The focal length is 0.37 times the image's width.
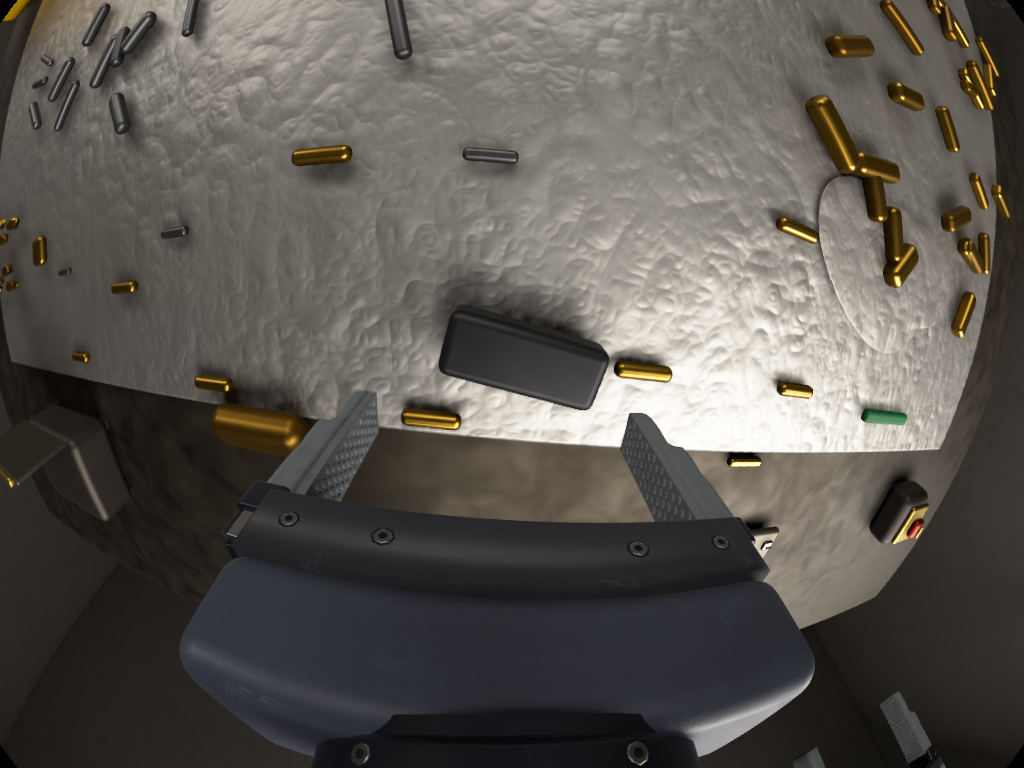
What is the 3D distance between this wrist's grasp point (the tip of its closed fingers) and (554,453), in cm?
19.7

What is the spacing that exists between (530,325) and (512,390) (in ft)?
0.159

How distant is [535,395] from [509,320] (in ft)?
0.187

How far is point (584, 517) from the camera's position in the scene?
382mm

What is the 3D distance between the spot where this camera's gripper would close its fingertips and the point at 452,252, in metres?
0.158

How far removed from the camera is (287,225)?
0.817 feet

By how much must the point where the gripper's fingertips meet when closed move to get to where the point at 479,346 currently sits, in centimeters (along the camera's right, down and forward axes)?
(-1.8, -4.3, 9.4)

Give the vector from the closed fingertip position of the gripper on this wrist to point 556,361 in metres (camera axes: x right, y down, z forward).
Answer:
(0.035, -0.033, 0.099)

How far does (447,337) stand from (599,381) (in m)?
0.113

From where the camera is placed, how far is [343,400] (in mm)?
309

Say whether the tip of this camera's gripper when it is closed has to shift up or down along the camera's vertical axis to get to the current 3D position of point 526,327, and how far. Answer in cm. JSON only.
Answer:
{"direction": "up", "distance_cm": 5.6}

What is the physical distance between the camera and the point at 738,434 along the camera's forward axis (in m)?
0.332

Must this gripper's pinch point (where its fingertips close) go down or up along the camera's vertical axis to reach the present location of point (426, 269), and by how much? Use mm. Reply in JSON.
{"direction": "up", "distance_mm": 103}

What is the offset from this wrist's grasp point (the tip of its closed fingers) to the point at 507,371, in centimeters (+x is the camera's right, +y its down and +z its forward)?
(0.1, -2.6, 10.1)

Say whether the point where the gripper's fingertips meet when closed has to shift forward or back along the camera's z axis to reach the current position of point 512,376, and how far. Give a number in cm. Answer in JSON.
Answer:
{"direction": "forward", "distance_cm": 10.3}

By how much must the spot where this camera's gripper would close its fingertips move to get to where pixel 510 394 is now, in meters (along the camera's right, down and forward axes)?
(0.003, -0.008, 0.147)

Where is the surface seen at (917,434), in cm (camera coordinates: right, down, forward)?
(66.2, 8.2, 35.4)

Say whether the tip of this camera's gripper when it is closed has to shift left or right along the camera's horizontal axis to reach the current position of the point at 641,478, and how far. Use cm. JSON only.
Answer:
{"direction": "right", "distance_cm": 5.5}

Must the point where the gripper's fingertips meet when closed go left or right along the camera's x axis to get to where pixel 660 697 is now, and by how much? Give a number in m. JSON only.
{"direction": "right", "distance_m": 0.025}

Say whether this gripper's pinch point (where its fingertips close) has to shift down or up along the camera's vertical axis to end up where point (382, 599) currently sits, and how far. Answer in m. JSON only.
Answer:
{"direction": "down", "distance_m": 0.018}
